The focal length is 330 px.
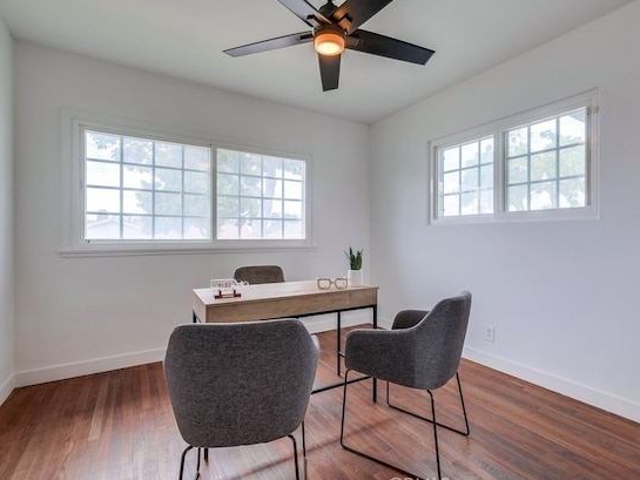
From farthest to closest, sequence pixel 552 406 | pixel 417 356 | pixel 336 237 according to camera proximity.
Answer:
pixel 336 237, pixel 552 406, pixel 417 356

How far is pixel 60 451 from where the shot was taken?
184 centimetres

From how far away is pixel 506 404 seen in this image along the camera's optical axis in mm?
2171

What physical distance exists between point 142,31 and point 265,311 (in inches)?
85.7

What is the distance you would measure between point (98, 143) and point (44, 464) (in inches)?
91.3

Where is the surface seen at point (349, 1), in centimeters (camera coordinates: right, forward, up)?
(14, 152, 109)

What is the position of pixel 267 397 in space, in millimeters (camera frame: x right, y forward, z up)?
(-181, 1177, -553)

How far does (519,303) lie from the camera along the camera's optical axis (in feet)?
8.47

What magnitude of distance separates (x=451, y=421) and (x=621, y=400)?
3.66 ft

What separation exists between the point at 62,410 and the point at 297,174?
285cm

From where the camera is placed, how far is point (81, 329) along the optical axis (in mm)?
2835

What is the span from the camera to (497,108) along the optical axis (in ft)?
9.06

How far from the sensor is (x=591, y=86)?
2152mm

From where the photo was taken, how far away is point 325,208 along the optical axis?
4.01 m

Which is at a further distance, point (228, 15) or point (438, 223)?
point (438, 223)

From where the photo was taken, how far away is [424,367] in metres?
1.57

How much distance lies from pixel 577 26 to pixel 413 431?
9.45 ft

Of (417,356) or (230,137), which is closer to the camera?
(417,356)

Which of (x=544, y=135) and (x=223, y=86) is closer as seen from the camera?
(x=544, y=135)

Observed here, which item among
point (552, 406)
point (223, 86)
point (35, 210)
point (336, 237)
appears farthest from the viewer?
point (336, 237)

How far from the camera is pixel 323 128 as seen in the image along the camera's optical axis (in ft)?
13.1

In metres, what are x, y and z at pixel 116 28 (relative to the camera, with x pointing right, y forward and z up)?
(-1.41, 2.45, 1.48)

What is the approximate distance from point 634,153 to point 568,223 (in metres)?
0.56
